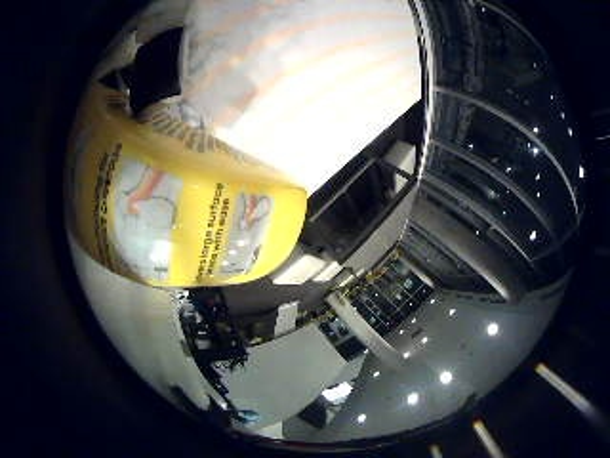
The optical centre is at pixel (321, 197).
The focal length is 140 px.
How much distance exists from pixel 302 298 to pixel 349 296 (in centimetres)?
202.8

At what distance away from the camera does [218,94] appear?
16.1cm

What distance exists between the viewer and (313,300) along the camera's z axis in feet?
11.605

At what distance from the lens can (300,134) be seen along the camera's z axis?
0.287 m

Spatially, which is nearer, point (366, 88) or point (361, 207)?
point (366, 88)

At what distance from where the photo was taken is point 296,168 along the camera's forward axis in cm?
32.5

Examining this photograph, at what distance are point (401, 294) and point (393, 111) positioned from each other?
5.212m

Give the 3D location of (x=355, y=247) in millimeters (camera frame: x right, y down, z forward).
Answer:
(238, 456, 1053)

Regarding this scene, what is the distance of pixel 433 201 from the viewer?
2.979 metres

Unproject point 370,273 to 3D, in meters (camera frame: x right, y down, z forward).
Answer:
(1.477, 2.752, 4.082)

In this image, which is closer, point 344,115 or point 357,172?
point 344,115

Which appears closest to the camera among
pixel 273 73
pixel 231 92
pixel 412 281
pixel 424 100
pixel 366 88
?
pixel 231 92

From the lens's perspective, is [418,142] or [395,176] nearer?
[395,176]

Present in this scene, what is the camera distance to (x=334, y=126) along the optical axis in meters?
0.330

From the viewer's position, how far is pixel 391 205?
3.593 feet

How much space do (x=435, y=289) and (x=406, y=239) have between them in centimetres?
180.1

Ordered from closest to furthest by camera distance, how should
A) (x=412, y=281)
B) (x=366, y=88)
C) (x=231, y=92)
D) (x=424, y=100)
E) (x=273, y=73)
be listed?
(x=231, y=92)
(x=273, y=73)
(x=366, y=88)
(x=424, y=100)
(x=412, y=281)

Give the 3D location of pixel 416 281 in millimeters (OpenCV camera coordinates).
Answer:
(2859, 2912, 3499)

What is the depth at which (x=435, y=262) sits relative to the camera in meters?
3.048

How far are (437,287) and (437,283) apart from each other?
11.6cm

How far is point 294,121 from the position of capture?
10.42 inches

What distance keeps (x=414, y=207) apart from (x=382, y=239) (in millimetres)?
2408

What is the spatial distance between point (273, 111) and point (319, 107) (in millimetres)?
100
